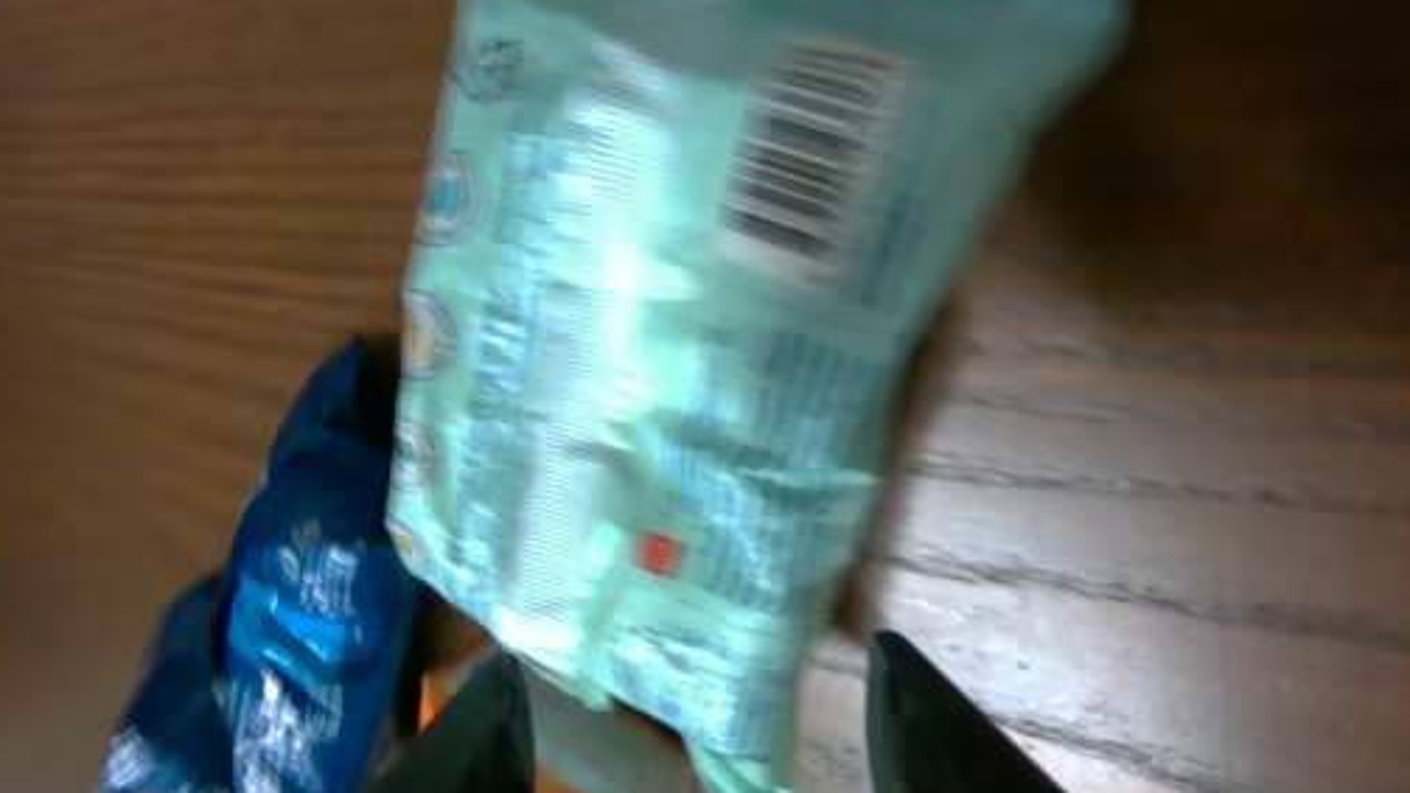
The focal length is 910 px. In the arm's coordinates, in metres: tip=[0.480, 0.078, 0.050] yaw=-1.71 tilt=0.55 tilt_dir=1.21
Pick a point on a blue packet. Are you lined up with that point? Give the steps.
Blue packet: at (242, 749)
Spot straight below the gripper: (780, 601)
Error right in the image ≈ -0.112 m
Error up in the image ≈ -0.065 m
Image right, in the arm's axes = (cos(yaw), sin(yaw)) = (cos(-1.71), sin(-1.71)) = (-0.139, -0.990)
Image up, in the arm's axes = (-sin(yaw), cos(yaw)) = (0.990, -0.139)
Move = error right · image right + error up · image up = -0.112 · (-0.139, -0.990) + (-0.065) · (0.990, -0.139) = (-0.049, 0.120) m
Goal = tip + move = (0.480, 0.078) + (-0.049, 0.120) = (0.431, 0.198) m
Length of the move = √((-0.049)² + 0.120²) = 0.130 m
Lined up (within 0.02 m)? 0.130 ≥ 0.02, so no
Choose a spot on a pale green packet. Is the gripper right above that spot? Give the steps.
Pale green packet: at (741, 127)
Spot straight below the gripper: (780, 601)
Error right in the image ≈ -0.006 m
Error up in the image ≈ 0.059 m
Image right, in the arm's axes = (cos(yaw), sin(yaw)) = (cos(-1.71), sin(-1.71)) = (-0.139, -0.990)
Image up, in the arm's axes = (-sin(yaw), cos(yaw)) = (0.990, -0.139)
Move = error right · image right + error up · image up = -0.006 · (-0.139, -0.990) + 0.059 · (0.990, -0.139) = (0.059, -0.002) m
Goal = tip + move = (0.480, 0.078) + (0.059, -0.002) = (0.539, 0.076) m
Length of the move = √(0.059² + (-0.002)²) = 0.059 m
Lined up (within 0.02 m)? 0.059 ≥ 0.02, so no
